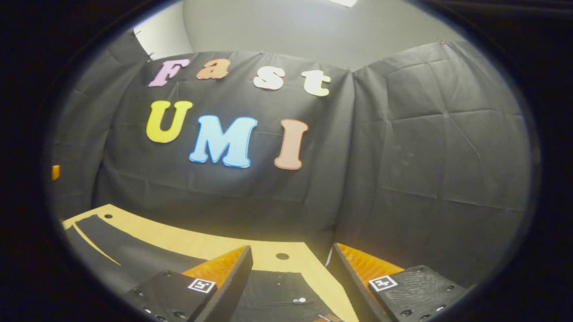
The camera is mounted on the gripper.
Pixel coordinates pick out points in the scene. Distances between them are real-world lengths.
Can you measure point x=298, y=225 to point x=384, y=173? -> 514 millimeters
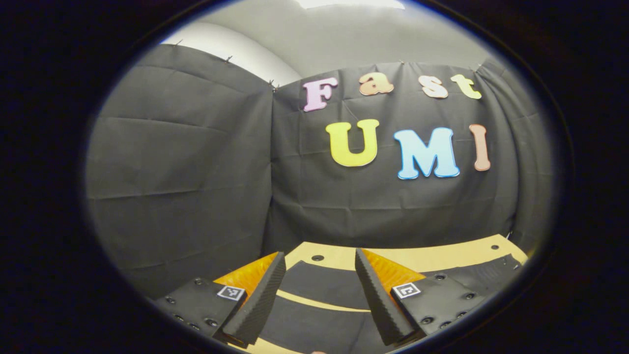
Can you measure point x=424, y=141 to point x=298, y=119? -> 611 millimeters
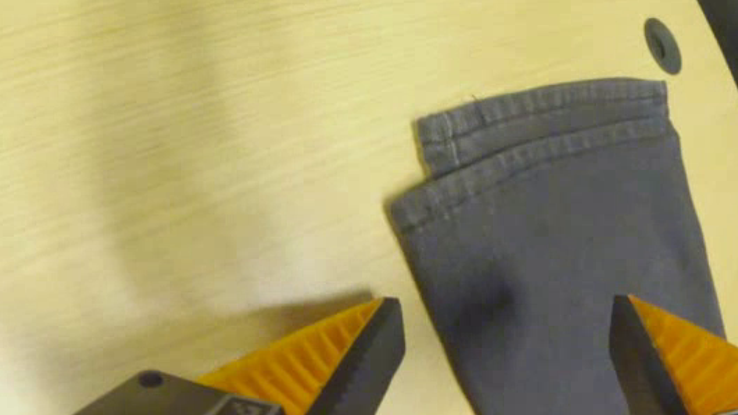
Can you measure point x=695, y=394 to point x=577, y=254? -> 168 millimeters
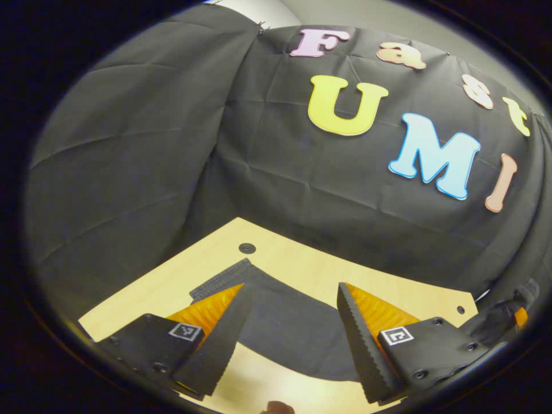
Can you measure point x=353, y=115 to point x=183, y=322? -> 854 millimeters
